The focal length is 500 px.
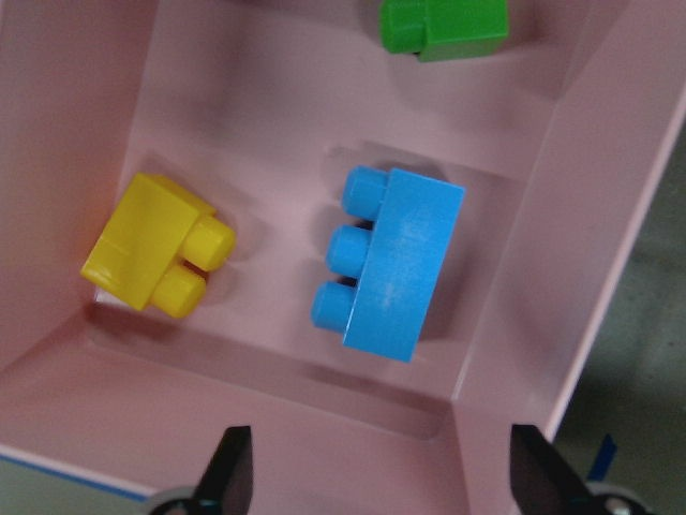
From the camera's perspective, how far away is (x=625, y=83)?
0.704ft

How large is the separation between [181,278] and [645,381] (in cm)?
27.1

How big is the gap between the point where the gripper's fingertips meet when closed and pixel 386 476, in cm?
11.0

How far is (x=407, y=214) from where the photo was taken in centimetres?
24.9

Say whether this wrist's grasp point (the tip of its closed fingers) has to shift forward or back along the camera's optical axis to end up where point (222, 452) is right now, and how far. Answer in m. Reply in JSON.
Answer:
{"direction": "back", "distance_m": 0.029}

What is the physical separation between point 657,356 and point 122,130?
32.8cm

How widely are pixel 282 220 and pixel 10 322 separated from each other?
0.139 m

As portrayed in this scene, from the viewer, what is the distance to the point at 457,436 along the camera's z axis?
287 mm

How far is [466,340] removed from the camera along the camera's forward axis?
29.0cm

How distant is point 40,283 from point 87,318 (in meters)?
0.055

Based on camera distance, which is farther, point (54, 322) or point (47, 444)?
point (54, 322)

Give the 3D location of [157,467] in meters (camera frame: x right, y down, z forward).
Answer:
(-0.083, 0.091, 0.218)

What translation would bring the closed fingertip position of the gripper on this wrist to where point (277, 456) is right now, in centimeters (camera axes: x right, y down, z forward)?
(-4.7, 4.1, 8.7)

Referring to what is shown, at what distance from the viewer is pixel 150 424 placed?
0.802ft

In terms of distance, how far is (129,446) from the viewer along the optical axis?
225mm

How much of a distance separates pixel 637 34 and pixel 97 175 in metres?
0.264

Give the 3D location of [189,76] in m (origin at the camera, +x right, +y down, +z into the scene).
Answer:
(-0.086, -0.100, 0.272)

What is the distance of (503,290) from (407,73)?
131 mm

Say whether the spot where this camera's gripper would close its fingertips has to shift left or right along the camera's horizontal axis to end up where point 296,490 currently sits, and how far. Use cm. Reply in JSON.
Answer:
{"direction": "left", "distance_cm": 3.5}

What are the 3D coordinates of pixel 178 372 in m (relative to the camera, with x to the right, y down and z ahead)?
(-0.099, 0.067, 0.295)

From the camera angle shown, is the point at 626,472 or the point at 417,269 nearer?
the point at 417,269

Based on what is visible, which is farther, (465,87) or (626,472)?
(626,472)

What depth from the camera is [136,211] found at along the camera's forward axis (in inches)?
9.90

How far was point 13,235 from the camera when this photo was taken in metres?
0.211

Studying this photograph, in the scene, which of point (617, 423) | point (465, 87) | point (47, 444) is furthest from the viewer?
point (617, 423)

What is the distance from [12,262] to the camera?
8.44 inches

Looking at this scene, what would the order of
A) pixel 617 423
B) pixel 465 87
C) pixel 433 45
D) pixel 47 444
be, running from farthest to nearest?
pixel 617 423 > pixel 465 87 > pixel 433 45 > pixel 47 444
